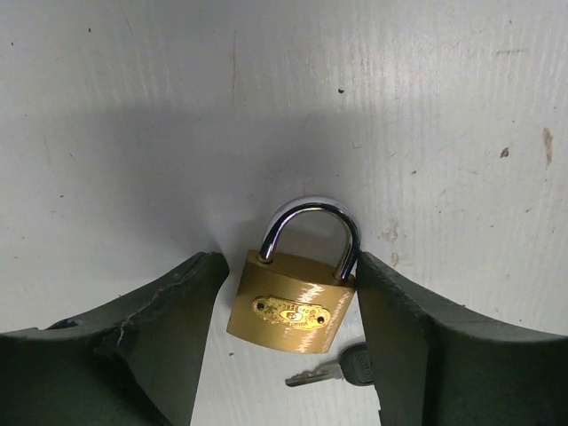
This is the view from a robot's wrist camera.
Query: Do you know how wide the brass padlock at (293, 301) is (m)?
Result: Around 0.046 meters
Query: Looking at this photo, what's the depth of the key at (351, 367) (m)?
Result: Around 0.173 meters
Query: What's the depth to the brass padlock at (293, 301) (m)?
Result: Around 0.138 meters
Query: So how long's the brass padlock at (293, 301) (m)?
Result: Around 0.066 meters
